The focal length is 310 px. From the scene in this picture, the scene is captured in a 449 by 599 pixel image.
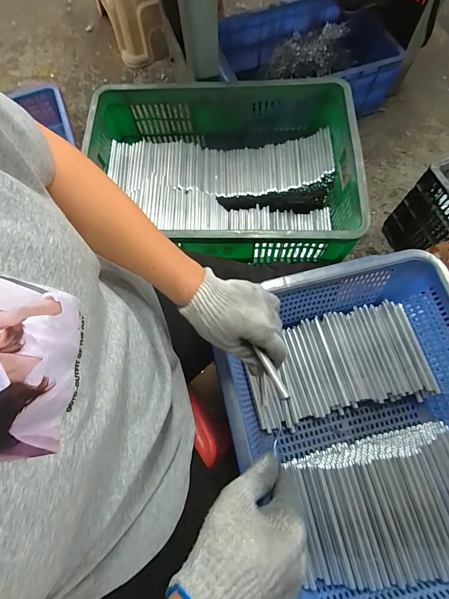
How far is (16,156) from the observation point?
21.7 centimetres

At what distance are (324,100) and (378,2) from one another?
0.45m

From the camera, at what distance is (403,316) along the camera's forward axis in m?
0.51

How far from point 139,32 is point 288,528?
145.9 cm

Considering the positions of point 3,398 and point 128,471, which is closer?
point 3,398

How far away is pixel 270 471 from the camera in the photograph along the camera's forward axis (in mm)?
283

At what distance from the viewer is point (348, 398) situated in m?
0.49

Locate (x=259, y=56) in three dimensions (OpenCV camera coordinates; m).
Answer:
(0.116, -0.821, 1.060)

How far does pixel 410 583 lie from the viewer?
0.39 metres

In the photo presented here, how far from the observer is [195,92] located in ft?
2.56

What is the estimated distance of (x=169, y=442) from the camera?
33.8cm

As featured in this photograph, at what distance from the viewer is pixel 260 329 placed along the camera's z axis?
0.33 meters

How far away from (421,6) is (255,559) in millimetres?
1283

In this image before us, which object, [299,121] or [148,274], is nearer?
[148,274]

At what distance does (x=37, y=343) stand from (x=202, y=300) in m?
0.18

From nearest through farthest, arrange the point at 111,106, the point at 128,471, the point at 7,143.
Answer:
the point at 7,143 → the point at 128,471 → the point at 111,106

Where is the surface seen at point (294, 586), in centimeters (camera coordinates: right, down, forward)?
(5.2, 21.1, 23.1)

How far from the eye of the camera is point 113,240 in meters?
0.31

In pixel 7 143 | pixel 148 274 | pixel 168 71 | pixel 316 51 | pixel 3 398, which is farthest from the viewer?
pixel 168 71

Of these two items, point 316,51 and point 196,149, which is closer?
point 196,149

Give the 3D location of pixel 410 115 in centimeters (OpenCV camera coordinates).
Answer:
(60.6, -59.9, 102.4)

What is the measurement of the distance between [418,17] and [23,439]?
51.15 inches

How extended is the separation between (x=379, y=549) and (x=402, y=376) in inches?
9.22
